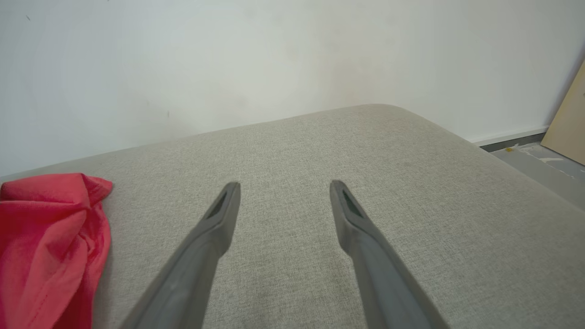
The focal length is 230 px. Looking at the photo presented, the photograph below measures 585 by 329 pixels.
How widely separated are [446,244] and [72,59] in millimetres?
713

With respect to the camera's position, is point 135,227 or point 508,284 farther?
point 135,227

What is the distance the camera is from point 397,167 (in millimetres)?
249

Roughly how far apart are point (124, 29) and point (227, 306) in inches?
22.59

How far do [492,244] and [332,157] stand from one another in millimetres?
170

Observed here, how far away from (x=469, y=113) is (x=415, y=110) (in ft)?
0.62

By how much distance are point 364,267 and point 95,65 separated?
25.72 inches

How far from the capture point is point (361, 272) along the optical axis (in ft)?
0.24

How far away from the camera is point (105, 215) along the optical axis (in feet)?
0.74

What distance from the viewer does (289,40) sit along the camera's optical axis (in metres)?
0.50

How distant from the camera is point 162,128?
1.814 feet

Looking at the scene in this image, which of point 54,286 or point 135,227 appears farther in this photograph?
point 135,227

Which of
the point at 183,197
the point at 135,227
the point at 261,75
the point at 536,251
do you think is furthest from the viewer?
the point at 261,75

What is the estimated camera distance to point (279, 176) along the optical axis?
0.829 feet

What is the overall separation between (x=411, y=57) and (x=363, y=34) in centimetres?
14.6

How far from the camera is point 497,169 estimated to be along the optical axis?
233 mm

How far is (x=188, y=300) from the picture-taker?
61 millimetres

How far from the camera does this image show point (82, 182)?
0.732 feet

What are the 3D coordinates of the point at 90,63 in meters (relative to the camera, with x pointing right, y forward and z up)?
(-0.433, 0.454, 0.253)

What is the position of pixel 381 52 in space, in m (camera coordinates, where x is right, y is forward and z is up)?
(0.218, 0.548, 0.324)

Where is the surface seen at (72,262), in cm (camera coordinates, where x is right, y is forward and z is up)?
(-16.1, 15.5, -5.8)

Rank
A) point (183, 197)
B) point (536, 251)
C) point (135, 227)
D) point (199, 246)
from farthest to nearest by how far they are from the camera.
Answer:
point (183, 197), point (135, 227), point (536, 251), point (199, 246)

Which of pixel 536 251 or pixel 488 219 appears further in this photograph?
pixel 488 219
